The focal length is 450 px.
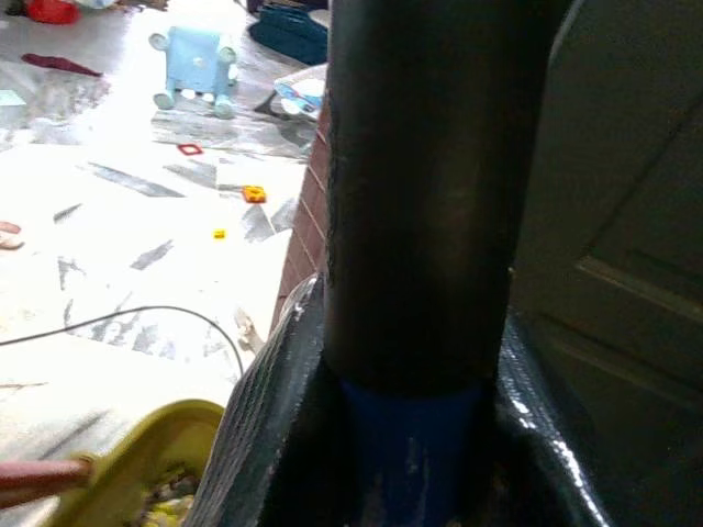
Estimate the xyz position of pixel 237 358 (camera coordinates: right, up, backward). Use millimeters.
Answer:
(-257, -226, -1010)

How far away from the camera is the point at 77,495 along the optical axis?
1.472 ft

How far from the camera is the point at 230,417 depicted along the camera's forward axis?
6.2 centimetres

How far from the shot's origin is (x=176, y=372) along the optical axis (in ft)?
3.099

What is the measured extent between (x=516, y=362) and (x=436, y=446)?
1.6cm

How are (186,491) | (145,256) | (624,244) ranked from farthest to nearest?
(145,256)
(186,491)
(624,244)

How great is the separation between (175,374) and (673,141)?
92.1 cm

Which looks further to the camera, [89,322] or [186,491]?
[89,322]

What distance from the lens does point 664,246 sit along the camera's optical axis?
43.7 centimetres

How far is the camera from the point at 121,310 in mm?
1031

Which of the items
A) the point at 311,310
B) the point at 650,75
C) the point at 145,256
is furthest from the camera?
the point at 145,256

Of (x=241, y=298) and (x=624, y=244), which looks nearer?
(x=624, y=244)

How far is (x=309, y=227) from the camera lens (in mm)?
612

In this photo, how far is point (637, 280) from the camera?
463 mm

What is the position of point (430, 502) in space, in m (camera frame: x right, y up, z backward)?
(0.011, -0.035, -0.064)

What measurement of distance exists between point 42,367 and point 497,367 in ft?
3.462

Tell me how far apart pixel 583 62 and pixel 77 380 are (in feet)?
3.218

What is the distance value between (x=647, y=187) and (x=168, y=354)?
0.918 meters

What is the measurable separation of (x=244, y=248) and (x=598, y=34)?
108.0cm

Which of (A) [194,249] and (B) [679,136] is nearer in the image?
(B) [679,136]

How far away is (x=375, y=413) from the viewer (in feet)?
0.195

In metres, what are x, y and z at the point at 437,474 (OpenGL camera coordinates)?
(0.012, -0.030, -0.063)

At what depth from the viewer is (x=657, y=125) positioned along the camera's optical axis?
1.277 ft
